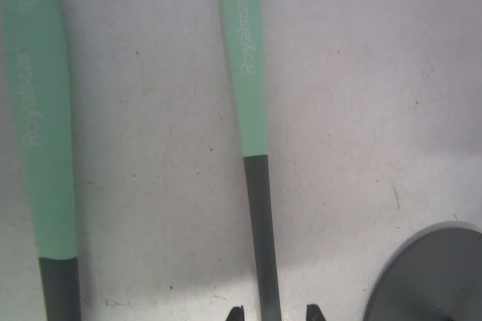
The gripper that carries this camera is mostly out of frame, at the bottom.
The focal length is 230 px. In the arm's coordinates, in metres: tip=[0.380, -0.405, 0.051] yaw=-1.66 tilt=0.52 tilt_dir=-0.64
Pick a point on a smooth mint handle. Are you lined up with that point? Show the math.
Smooth mint handle: pixel (33, 32)
Going straight down, the gripper lands at: (259, 288)
Error right in the image ≈ -0.089 m
Error up in the image ≈ 0.108 m
Image right, in the arm's axes = (cos(yaw), sin(yaw)) = (cos(-1.66), sin(-1.66)) = (-0.089, -0.996)
Image up, in the arm's axes = (-sin(yaw), cos(yaw)) = (0.996, -0.089)
Move = error right * image right + error up * image up = -0.089 * (-0.089, -0.996) + 0.108 * (0.996, -0.089) = (0.115, 0.079) m
Goal = tip + move = (0.380, -0.405) + (0.115, 0.079) = (0.495, -0.326) m
Length of the move = sqrt(0.115^2 + 0.079^2) = 0.140 m
Lined up (within 0.02 m)? 0.140 >= 0.02, so no
